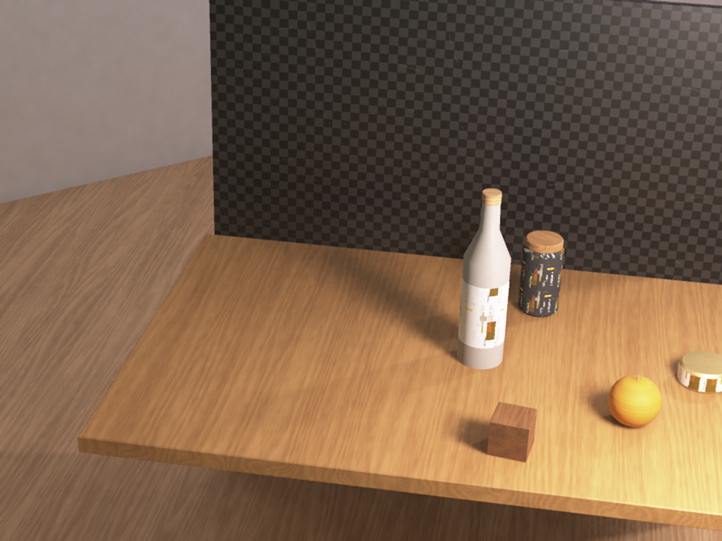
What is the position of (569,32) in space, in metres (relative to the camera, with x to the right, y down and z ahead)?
(0.378, -0.432, 2.509)

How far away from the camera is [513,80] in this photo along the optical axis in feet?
8.421

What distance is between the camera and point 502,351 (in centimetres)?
228.4

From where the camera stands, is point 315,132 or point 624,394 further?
point 315,132

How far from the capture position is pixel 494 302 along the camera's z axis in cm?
221.8

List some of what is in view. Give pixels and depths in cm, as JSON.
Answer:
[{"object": "jar", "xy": [541, 273], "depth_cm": 239.1}, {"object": "bottle", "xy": [484, 290], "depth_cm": 220.6}]

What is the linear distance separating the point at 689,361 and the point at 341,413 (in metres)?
0.578

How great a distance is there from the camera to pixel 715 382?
2210 millimetres

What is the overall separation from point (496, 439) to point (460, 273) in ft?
1.952

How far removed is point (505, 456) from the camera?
6.705 ft

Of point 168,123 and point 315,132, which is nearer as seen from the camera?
point 315,132

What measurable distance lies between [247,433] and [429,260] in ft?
2.204

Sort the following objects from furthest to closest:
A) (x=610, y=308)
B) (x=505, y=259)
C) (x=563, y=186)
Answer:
(x=563, y=186) → (x=610, y=308) → (x=505, y=259)

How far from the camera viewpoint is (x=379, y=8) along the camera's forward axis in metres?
2.547

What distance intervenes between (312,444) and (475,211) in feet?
2.598

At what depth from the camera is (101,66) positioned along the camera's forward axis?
4.277 meters

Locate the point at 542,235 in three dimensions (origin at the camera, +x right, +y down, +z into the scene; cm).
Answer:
(31.6, -6.1, 240.8)

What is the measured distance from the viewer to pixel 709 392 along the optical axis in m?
2.218
